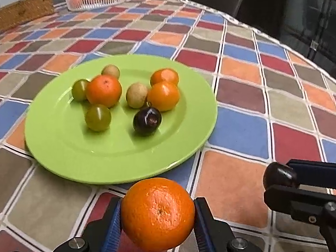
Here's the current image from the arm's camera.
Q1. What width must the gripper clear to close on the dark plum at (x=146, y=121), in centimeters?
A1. around 3.1 centimeters

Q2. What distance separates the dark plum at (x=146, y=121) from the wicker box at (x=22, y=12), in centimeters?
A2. around 81.3 centimeters

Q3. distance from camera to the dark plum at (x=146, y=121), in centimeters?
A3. around 20.6 centimeters

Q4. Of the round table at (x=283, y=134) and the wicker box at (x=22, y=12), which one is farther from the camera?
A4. the wicker box

